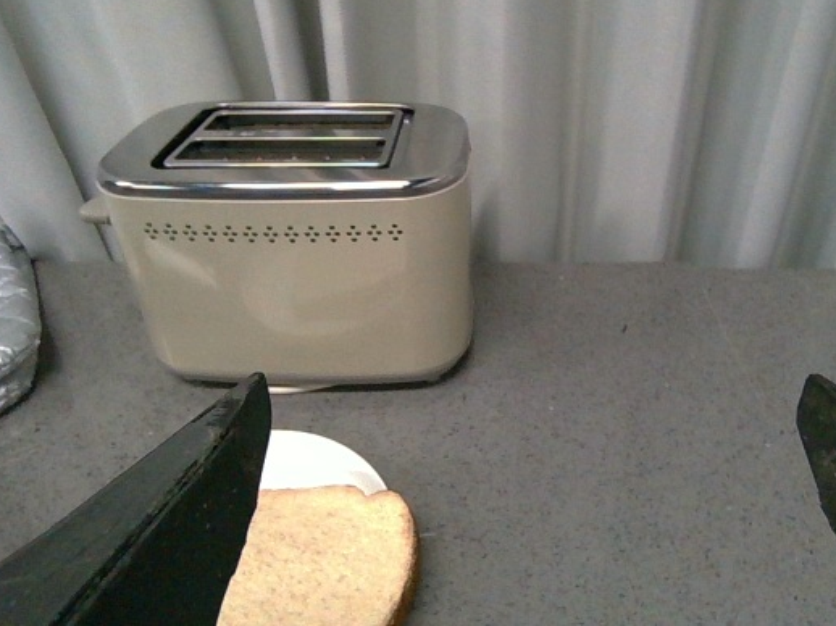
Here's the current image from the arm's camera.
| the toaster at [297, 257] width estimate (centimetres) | 23.7 |
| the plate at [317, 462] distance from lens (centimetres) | 42.7 |
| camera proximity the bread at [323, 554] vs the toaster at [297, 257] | bread |
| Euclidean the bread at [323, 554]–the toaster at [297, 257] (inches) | 7.2 |
